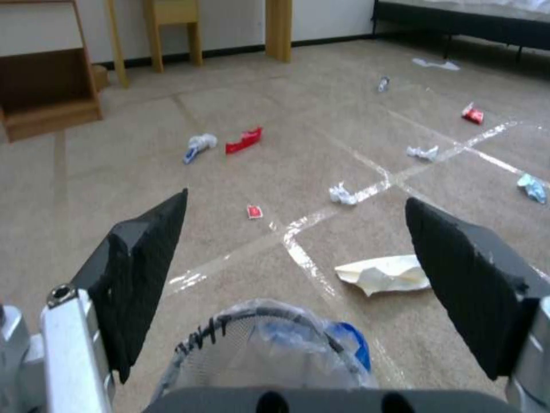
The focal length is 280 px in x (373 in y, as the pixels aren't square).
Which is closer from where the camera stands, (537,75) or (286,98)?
(286,98)

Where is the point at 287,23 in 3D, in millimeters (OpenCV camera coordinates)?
(99, -1158, 2376)

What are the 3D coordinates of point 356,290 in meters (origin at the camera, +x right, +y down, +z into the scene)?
(0.211, 0.166, 0.739)

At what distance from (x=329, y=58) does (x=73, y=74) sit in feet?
6.764

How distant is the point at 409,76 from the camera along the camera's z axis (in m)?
2.315

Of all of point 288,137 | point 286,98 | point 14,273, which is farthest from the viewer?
point 286,98

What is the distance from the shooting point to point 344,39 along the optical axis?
330.1 centimetres

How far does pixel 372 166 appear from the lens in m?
1.217

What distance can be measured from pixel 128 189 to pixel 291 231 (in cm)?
62.0

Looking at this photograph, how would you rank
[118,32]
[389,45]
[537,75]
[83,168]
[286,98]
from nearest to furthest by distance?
[83,168] → [286,98] → [118,32] → [537,75] → [389,45]

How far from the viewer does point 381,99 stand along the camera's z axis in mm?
1862

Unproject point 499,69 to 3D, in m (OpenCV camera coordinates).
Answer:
(2.046, -0.935, 2.555)

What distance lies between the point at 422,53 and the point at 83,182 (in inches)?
125.00

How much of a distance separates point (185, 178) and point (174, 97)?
853 mm

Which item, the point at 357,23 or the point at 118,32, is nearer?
the point at 118,32

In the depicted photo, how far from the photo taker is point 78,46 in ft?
4.347

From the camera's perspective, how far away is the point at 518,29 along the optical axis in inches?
92.83

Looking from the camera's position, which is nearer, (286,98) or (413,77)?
(286,98)

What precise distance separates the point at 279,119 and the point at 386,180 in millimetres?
668

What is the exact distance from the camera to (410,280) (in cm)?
73.0

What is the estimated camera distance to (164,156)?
122.3cm

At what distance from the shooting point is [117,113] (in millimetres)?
1560

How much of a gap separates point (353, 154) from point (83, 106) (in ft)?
4.469
